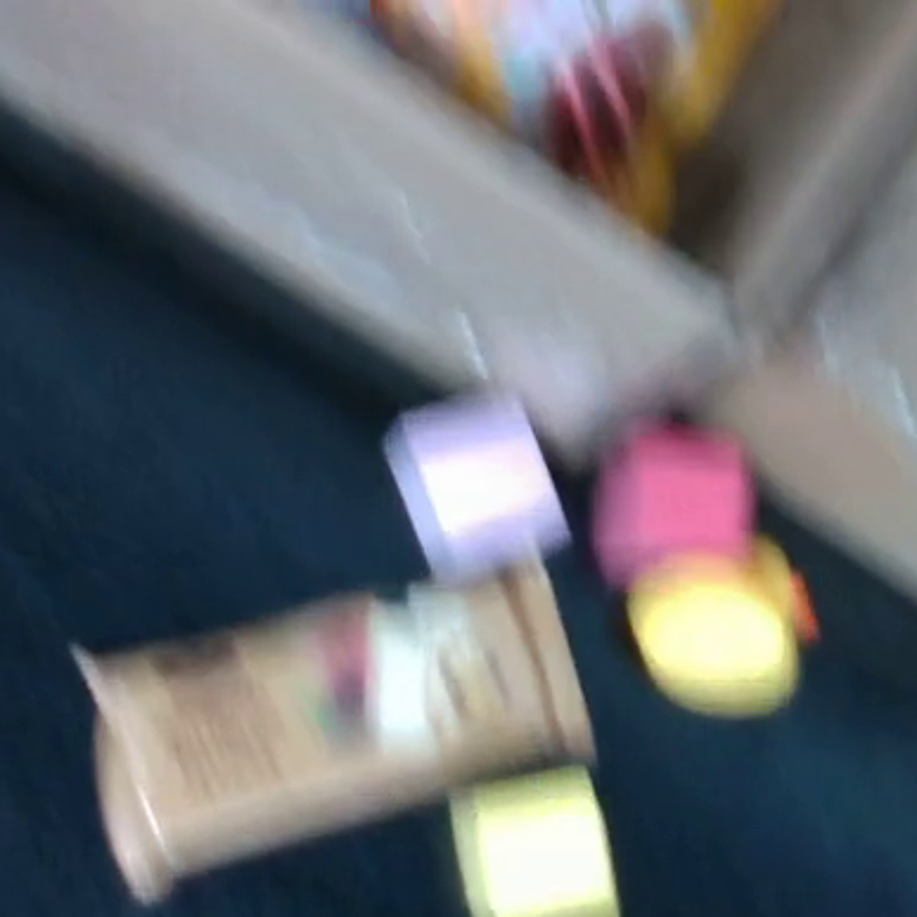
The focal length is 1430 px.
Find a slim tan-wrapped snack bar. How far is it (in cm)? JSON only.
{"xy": [302, 723], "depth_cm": 40.6}
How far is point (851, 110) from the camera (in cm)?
35.6
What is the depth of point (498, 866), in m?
0.431
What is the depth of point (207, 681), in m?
0.404
